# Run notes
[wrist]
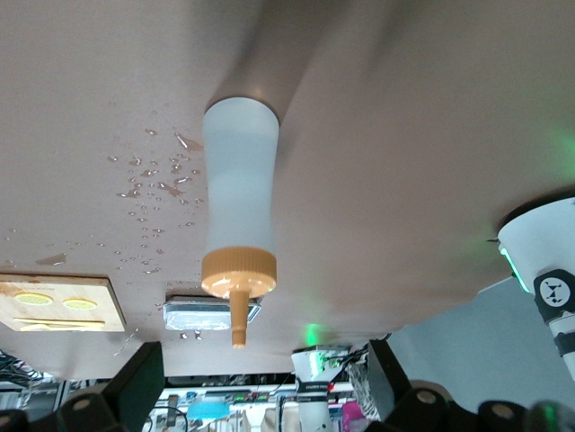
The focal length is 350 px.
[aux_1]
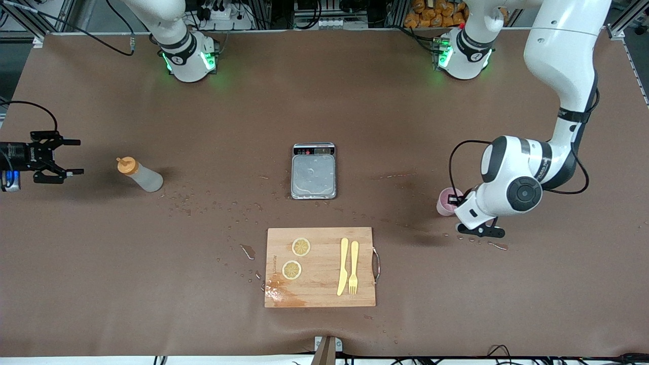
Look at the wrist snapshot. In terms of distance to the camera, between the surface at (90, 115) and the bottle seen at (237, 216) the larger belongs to the surface at (90, 115).
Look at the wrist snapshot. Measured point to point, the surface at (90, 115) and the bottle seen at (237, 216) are 0.176 m apart.
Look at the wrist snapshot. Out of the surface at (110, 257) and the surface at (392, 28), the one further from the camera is the surface at (110, 257).
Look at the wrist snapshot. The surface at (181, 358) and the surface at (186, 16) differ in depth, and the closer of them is the surface at (186, 16).
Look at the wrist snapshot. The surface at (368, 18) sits 0.247 m from the camera.
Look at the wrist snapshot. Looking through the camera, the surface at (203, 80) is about 0.283 m away.
